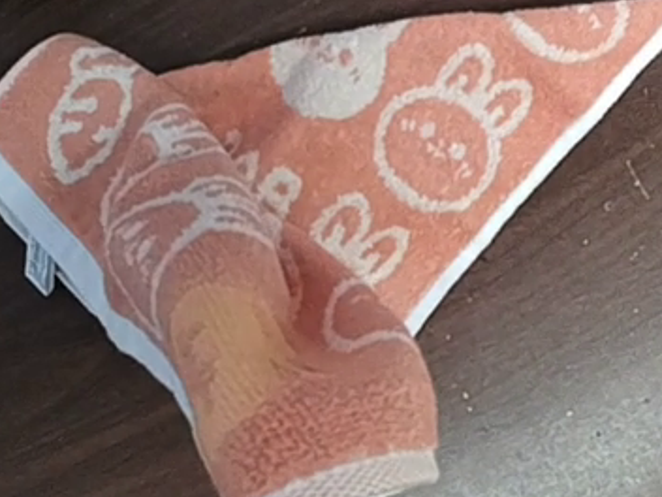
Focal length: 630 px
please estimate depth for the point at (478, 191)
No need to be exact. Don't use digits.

twenty-four centimetres

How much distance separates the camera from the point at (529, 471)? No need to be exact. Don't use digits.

twenty-four centimetres

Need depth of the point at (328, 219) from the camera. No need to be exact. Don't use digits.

twenty-four centimetres

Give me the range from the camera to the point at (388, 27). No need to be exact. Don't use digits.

twenty-three centimetres

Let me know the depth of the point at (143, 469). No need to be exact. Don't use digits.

twenty-five centimetres

